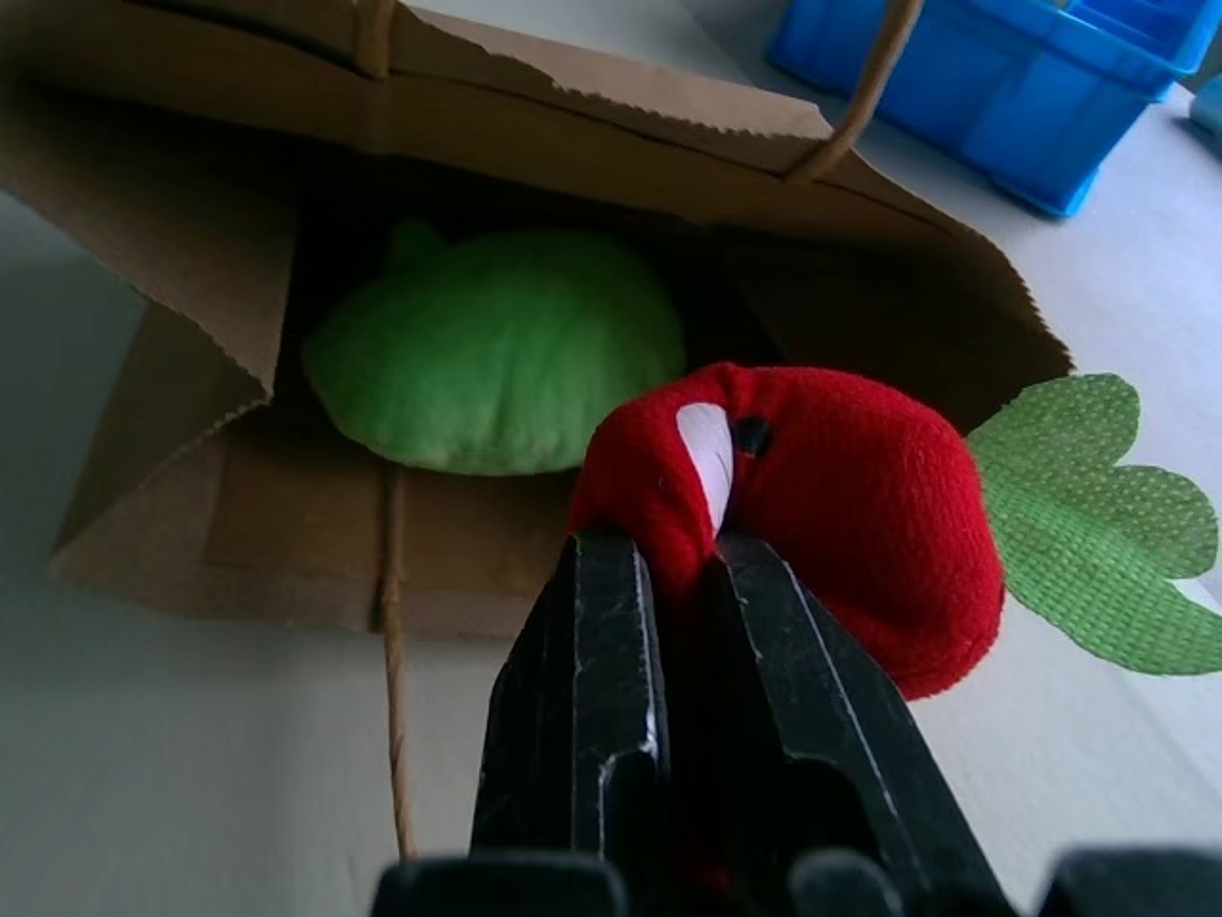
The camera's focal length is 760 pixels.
Sanity check: how long is the lime-green plush toy located at x=482, y=362 really? [cm] Return JSON.

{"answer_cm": 9.4}

width check, the lime-green plush toy located at x=482, y=362 vs 3 cm: is it wider
Return JSON.

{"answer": true}

Can you tell how far the lime-green plush toy located at x=482, y=362 is from the camera? [cm] Return JSON.

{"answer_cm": 17.5}

